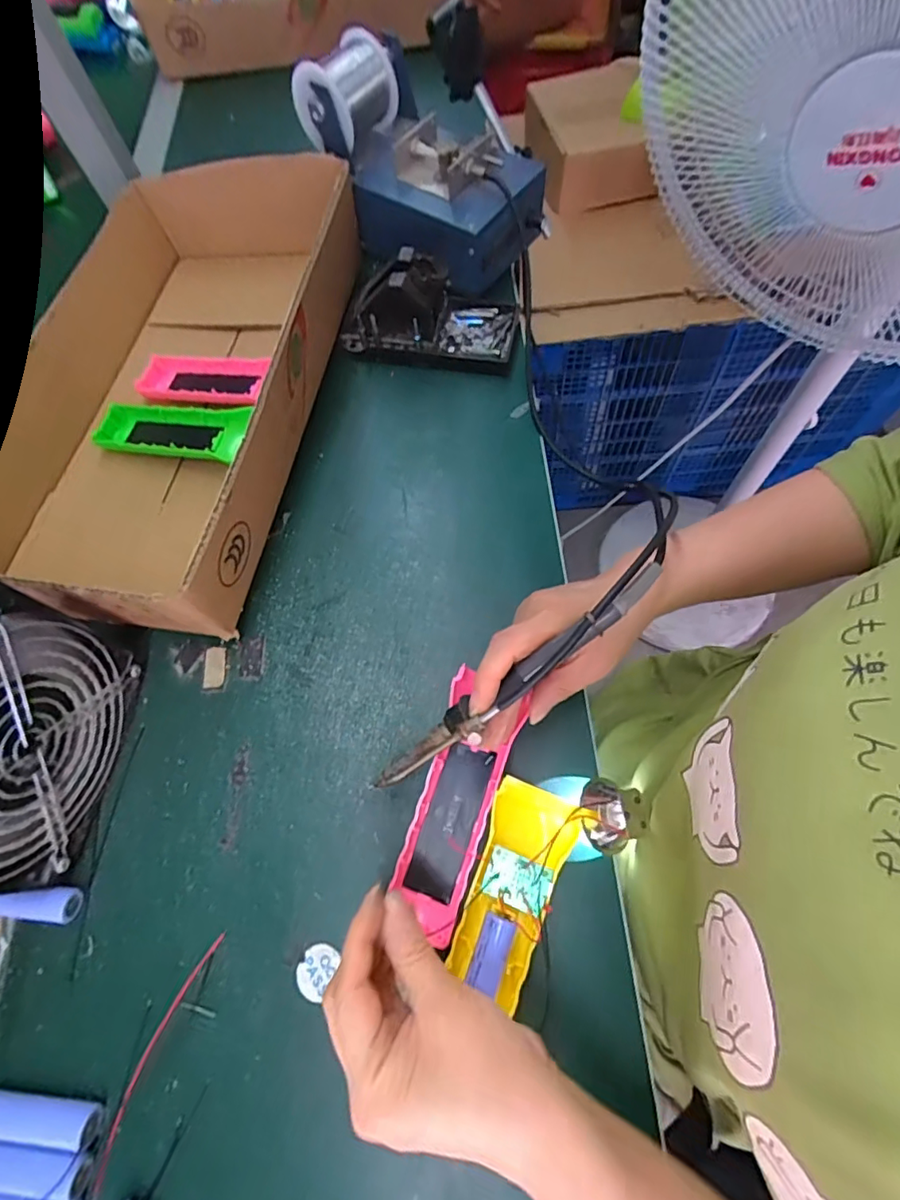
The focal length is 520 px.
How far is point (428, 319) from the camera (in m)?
0.421
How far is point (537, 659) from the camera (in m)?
0.277
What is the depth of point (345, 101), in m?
0.427
